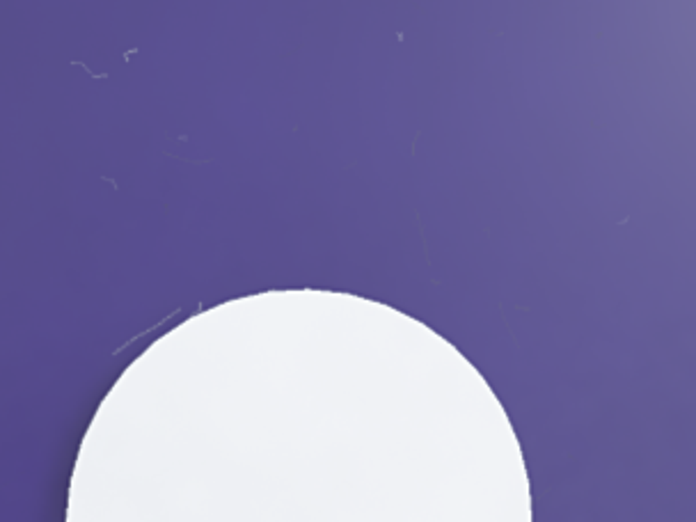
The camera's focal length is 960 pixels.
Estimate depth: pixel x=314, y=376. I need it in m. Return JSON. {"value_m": 0.205}
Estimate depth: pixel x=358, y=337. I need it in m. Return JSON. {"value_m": 0.207}
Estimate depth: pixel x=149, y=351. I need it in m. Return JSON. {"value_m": 0.200}
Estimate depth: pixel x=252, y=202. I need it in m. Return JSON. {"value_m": 0.212}
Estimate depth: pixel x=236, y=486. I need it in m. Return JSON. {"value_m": 0.200}
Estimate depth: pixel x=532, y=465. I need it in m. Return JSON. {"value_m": 0.214}
